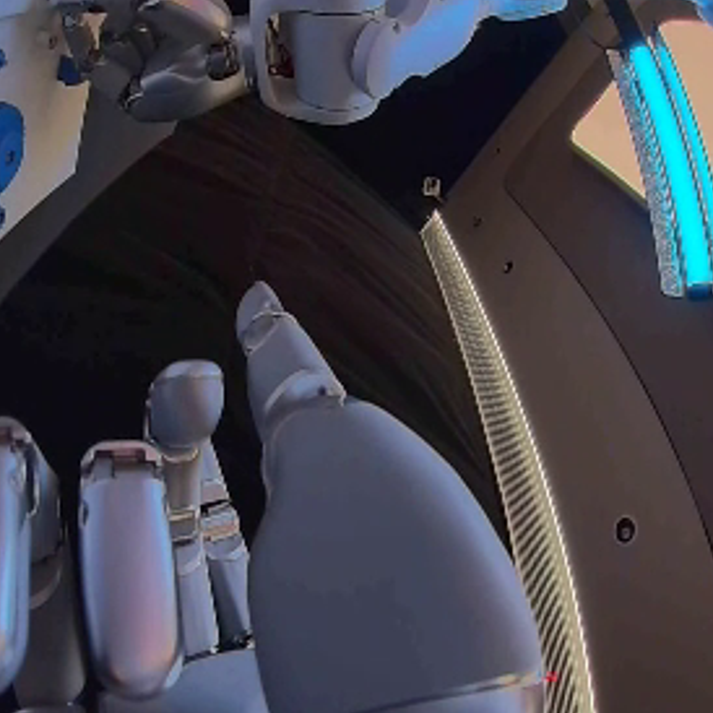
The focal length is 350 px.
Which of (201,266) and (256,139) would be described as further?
(256,139)

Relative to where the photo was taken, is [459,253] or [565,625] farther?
[459,253]

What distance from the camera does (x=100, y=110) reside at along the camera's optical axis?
31.6 centimetres

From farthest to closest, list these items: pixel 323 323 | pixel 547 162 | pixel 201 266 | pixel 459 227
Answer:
pixel 459 227
pixel 547 162
pixel 323 323
pixel 201 266

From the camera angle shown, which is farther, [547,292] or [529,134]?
[529,134]

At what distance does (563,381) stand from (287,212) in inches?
57.21

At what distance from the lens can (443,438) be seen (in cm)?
154.8

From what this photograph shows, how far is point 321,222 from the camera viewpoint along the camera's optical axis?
184.5 centimetres

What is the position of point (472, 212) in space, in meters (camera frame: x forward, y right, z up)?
(2.737, 0.932, 0.926)

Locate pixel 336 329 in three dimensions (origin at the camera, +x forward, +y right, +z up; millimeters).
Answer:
(1393, -75, 86)

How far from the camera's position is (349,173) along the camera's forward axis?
2772 mm

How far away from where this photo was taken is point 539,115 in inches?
97.33

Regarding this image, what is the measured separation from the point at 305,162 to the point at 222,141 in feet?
2.33

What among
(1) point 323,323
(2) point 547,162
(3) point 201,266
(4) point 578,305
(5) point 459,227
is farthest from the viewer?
(5) point 459,227

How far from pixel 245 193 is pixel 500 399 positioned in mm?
1500

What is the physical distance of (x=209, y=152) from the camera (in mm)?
1477

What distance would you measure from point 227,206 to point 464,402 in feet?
4.66

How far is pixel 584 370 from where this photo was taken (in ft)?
4.99

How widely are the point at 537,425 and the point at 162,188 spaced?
178.4 cm

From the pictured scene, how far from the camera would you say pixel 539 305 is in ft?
6.16

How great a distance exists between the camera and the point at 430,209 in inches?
125.43

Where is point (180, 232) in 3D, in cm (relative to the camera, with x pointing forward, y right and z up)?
(104.6, -55.4, 34.7)

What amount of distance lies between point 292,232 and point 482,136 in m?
2.26
